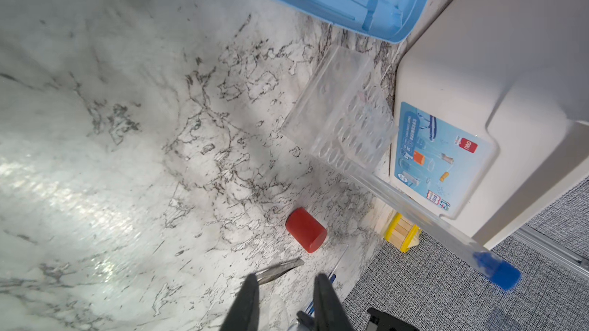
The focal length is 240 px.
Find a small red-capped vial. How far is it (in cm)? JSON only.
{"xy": [304, 229], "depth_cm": 25.3}
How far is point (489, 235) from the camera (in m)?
0.318
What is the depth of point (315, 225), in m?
0.255
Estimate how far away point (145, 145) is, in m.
0.125
